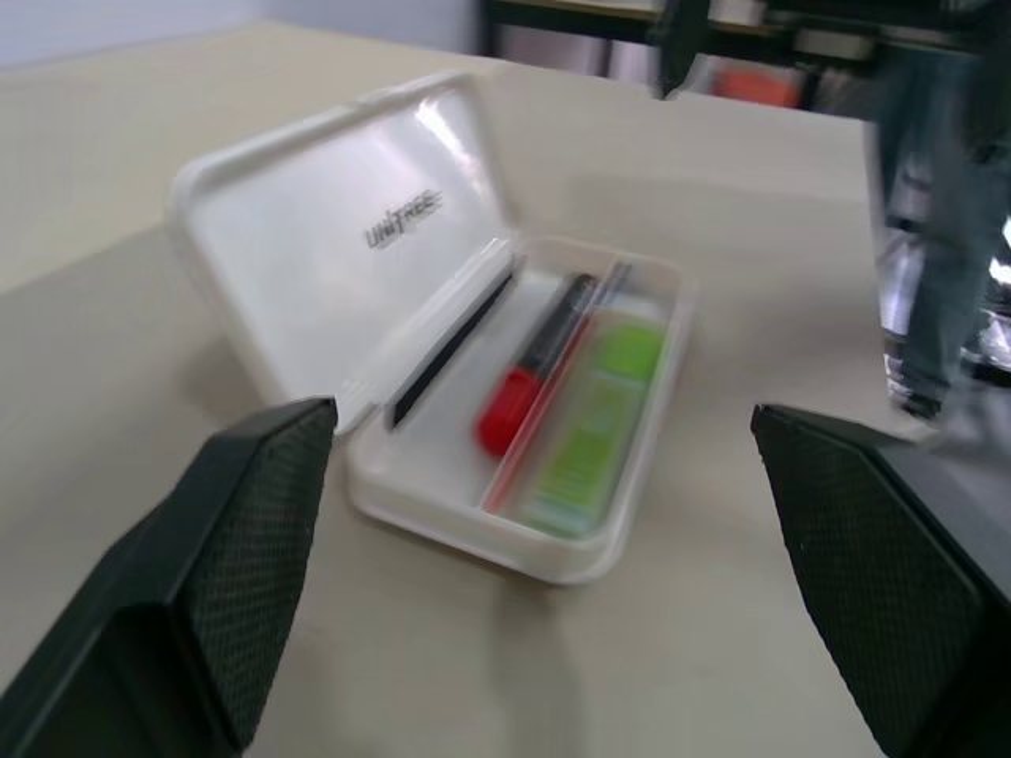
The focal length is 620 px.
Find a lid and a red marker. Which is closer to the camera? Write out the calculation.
Lid: at (342, 236), depth: about 21.1 cm
Red marker: at (545, 351), depth: about 24.6 cm
Compare the depths: 21.1 < 24.6
Closer to the camera: lid
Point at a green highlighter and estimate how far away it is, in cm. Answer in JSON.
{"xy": [571, 496], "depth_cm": 20.3}
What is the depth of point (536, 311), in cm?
29.3
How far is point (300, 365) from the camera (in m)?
0.184
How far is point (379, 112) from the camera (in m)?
0.233
